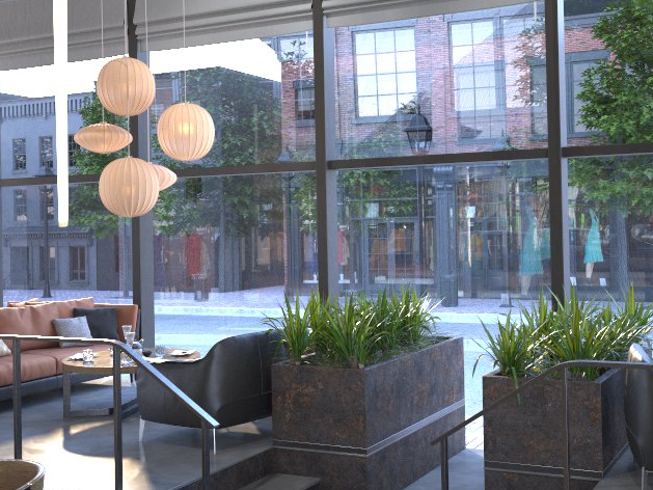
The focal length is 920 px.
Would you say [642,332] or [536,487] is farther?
[642,332]

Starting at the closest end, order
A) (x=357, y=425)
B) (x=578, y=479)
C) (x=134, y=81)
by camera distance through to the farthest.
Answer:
1. (x=578, y=479)
2. (x=357, y=425)
3. (x=134, y=81)

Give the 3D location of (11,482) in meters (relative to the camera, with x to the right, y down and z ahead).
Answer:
(-1.70, 1.28, 5.08)

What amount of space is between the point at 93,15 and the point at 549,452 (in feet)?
20.8

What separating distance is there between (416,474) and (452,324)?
13.6 meters

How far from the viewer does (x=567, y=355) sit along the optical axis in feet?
17.7

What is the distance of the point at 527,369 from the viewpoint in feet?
18.7

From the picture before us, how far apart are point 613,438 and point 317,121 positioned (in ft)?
12.7

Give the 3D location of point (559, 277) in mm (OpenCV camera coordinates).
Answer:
(1801, 253, 7082)

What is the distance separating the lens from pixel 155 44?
351 inches

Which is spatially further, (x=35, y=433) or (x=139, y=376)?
(x=35, y=433)

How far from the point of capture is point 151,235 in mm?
9165

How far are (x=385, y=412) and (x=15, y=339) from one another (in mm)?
2373

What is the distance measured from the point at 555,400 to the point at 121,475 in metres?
2.47

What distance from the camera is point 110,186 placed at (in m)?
7.19

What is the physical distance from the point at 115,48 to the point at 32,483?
17.8ft

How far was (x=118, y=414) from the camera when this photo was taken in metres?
5.08

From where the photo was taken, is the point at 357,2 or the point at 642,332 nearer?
the point at 642,332

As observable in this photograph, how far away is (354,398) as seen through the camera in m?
5.91

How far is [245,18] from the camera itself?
329 inches

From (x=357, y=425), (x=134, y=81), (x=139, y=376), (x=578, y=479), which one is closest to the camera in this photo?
(x=578, y=479)

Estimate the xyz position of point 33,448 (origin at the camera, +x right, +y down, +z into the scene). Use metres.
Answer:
(-1.96, 1.37, 6.30)

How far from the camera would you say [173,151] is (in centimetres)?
745
